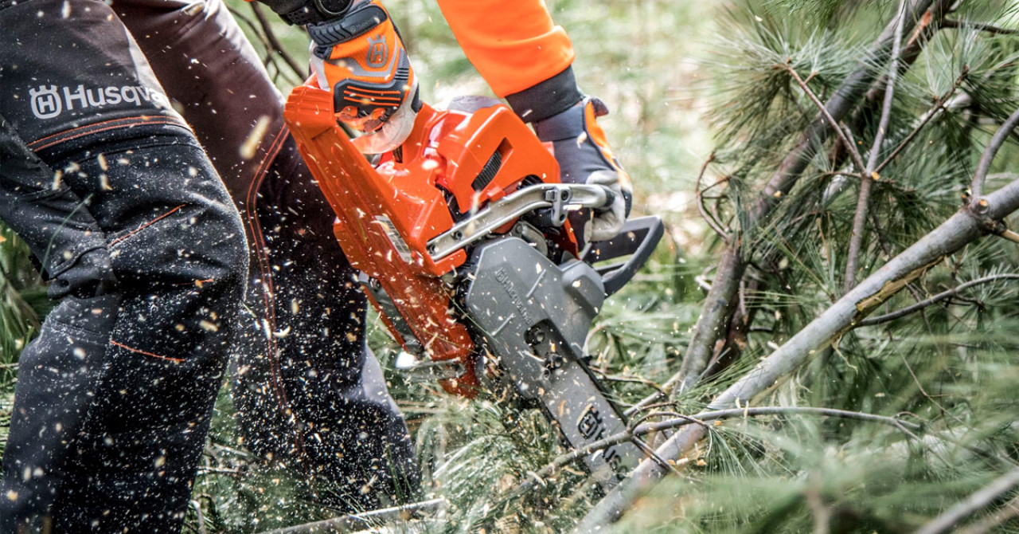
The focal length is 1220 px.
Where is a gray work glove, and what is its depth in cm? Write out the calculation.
Position in the image: (589, 162)
Endpoints: (567, 109), (618, 232)
Size in the image = √((618 − 567)² + (232 − 109)²) = 133 px
Actual size ≈ 15.5 cm
Depth = focal length × actual size ÷ size in the image = 1220 × 15.5 ÷ 133 = 142.2 cm
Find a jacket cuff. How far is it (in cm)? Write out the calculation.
Position in the image: (546, 97)
Endpoints: (513, 110), (575, 84)
Size in the image = √((575 − 513)² + (110 − 84)²) = 67 px
Actual size ≈ 7.7 cm
Depth = focal length × actual size ÷ size in the image = 1220 × 7.7 ÷ 67 = 140.2 cm
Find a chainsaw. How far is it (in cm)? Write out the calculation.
Position in the image: (480, 258)
Endpoints: (315, 80), (642, 454)
Size in the image = √((642 − 315)² + (454 − 80)²) = 497 px
Actual size ≈ 54.0 cm
Depth = focal length × actual size ÷ size in the image = 1220 × 54.0 ÷ 497 = 132.6 cm
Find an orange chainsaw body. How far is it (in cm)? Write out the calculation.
Position in the image: (419, 203)
Endpoints: (312, 80), (477, 381)
Size in the image = √((477 − 312)² + (381 − 80)²) = 343 px
Actual size ≈ 36.6 cm
Depth = focal length × actual size ÷ size in the image = 1220 × 36.6 ÷ 343 = 130.2 cm
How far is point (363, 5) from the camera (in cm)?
122.7
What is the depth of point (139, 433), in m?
1.159
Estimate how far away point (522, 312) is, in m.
1.316
